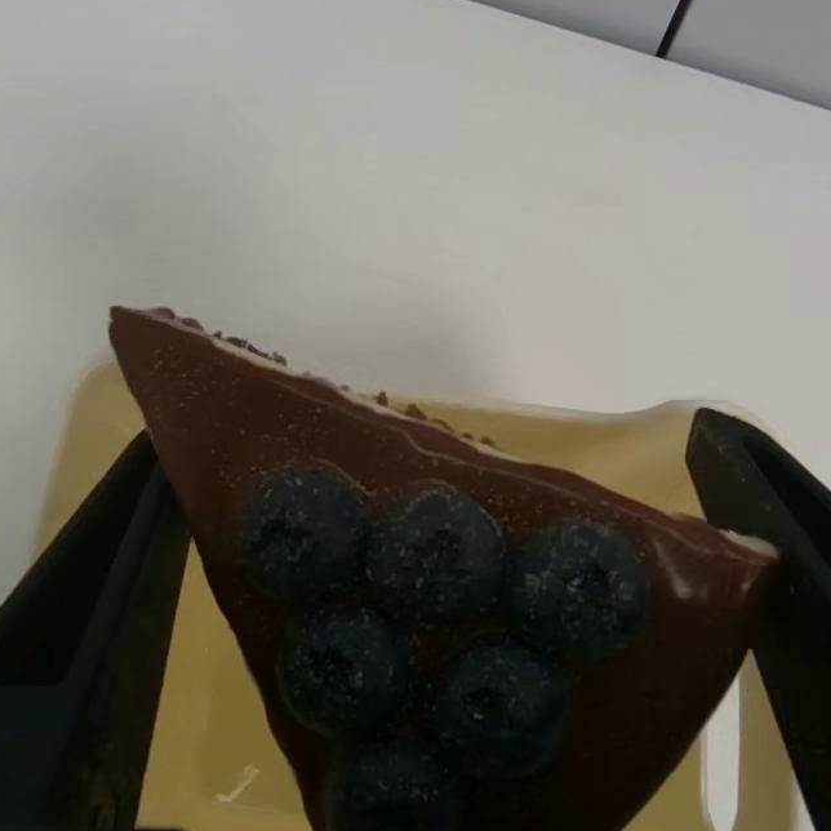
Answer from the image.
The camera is 25.6 centimetres above the table.
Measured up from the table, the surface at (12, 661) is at 17.2 centimetres.
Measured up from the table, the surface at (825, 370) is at 0.0 centimetres.
